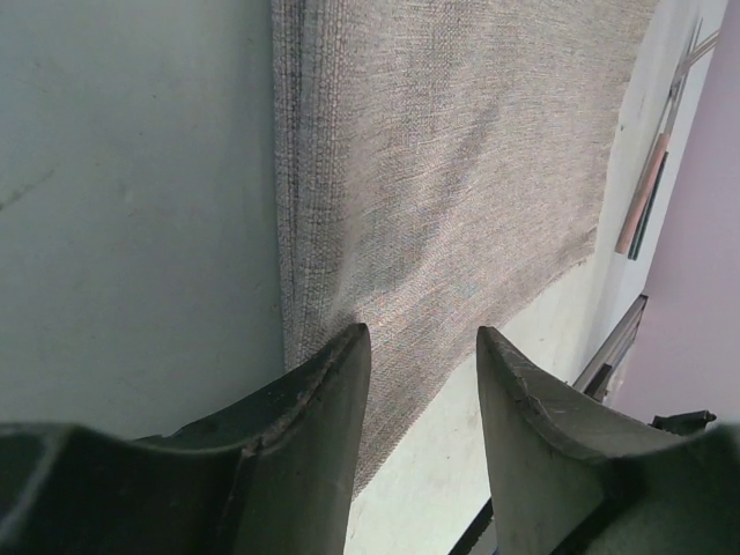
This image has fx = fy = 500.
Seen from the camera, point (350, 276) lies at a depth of 14.0 cm.
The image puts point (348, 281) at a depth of 14.0 cm.
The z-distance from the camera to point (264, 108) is 10.5 cm.
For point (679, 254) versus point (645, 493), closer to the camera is point (645, 493).
